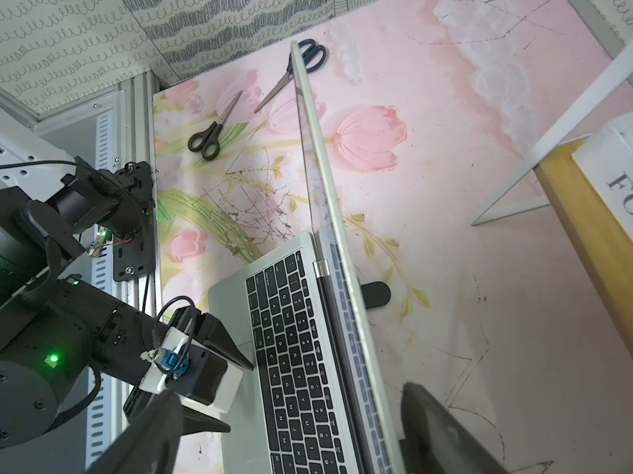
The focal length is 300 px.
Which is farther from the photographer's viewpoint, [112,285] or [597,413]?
[112,285]

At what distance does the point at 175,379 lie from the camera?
21.4 cm

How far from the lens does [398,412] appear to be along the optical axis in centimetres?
36.5

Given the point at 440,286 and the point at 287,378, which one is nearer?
the point at 287,378

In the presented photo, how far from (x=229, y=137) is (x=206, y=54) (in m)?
0.22

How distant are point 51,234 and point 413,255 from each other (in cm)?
38.9

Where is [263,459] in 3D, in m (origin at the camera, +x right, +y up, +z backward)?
(-0.051, -0.195, -0.281)

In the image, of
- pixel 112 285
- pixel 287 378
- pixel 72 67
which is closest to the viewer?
pixel 287 378

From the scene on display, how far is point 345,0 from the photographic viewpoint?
0.59m

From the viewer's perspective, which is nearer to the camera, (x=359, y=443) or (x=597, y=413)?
(x=359, y=443)

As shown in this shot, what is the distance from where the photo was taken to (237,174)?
495 mm

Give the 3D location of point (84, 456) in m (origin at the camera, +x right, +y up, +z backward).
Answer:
(-0.326, -0.288, -0.395)

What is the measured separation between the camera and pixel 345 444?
0.22 metres

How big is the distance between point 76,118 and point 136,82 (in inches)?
6.00

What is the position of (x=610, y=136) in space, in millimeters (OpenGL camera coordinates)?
(194, 63, -218)

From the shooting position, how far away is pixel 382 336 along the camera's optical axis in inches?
15.42

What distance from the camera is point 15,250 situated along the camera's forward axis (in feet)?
0.63

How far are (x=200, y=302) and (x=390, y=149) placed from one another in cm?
35.9

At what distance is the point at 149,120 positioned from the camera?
22.05 inches

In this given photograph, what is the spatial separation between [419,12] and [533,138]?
277 mm

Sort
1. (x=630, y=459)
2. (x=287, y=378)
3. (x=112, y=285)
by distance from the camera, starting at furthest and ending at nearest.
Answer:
(x=112, y=285), (x=630, y=459), (x=287, y=378)

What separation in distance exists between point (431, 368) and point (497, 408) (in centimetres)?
7.3

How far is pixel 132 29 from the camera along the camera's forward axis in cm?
51.7
